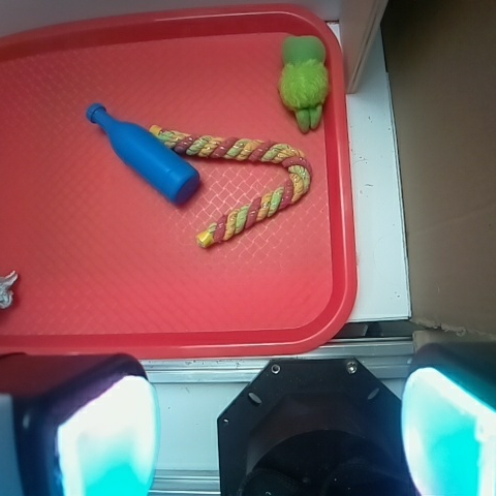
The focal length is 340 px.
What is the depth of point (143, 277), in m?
0.287
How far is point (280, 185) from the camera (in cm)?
29.1
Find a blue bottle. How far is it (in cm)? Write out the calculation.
Pixel: (146, 156)
Edge pixels: (129, 165), (153, 136)
Size in pixels = sqrt((153 - 129)**2 + (165 - 136)**2) = 38 px
Physical size ~ 3.1 cm
Depth = focal length * physical size / size in pixels = 340 * 3.1 / 38 = 27.7 cm
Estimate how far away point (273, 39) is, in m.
0.304
